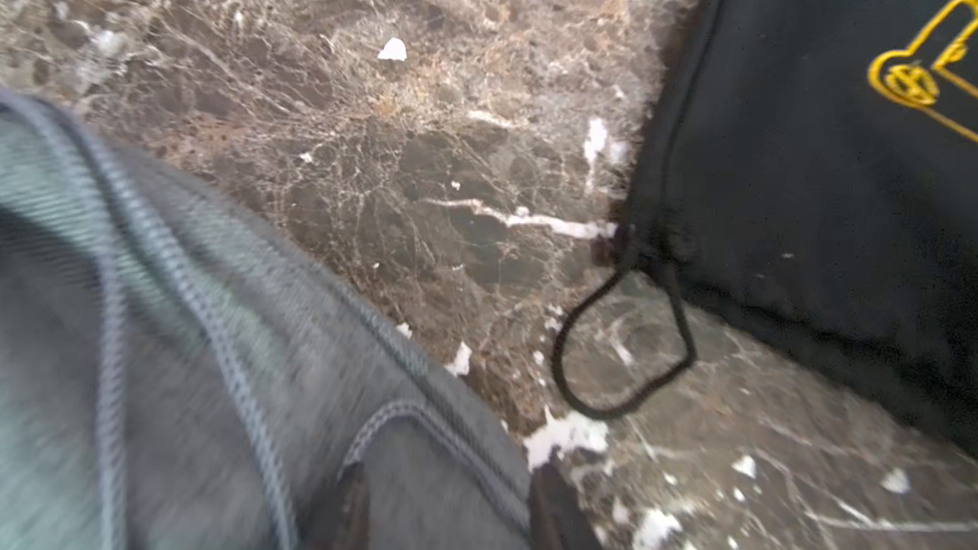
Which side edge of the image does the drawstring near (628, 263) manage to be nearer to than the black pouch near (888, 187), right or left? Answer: left
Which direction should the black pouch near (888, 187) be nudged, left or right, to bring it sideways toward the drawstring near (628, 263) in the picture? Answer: left
